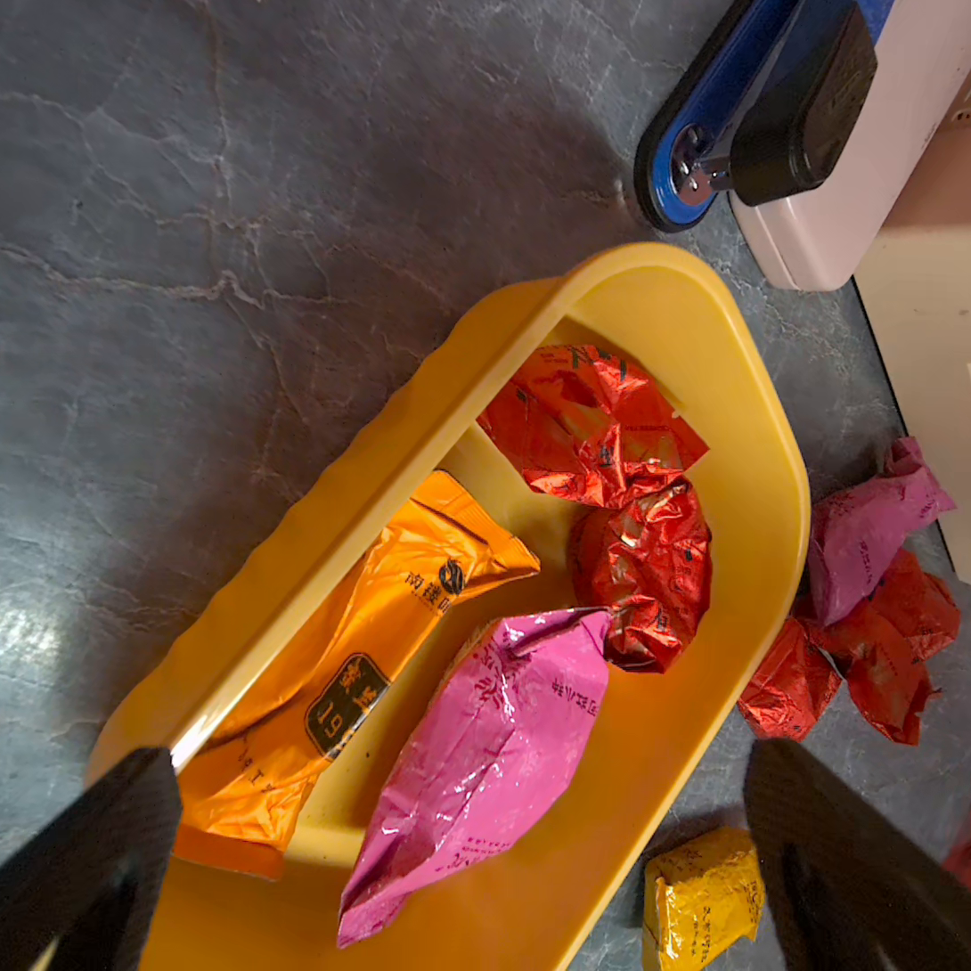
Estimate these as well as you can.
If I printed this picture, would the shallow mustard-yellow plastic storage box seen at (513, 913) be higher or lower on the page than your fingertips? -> lower
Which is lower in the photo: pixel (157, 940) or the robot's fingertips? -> pixel (157, 940)
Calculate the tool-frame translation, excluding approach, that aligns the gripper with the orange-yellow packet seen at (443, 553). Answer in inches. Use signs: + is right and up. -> [-0.2, -0.8]
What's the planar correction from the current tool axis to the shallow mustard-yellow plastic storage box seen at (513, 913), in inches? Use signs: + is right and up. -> [0.7, -5.9]
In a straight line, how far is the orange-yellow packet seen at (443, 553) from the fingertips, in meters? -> 0.083
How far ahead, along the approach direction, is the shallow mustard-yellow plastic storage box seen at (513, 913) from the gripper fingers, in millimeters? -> 55
